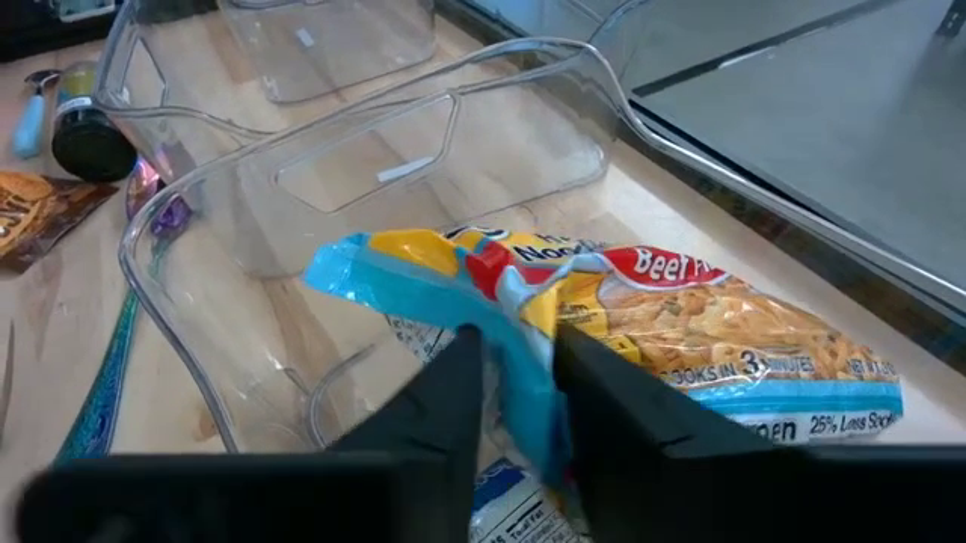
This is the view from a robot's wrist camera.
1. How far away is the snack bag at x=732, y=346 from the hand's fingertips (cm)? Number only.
4.5
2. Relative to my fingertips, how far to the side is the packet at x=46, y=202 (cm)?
left: 29.0
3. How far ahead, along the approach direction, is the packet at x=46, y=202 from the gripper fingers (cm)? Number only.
21.1
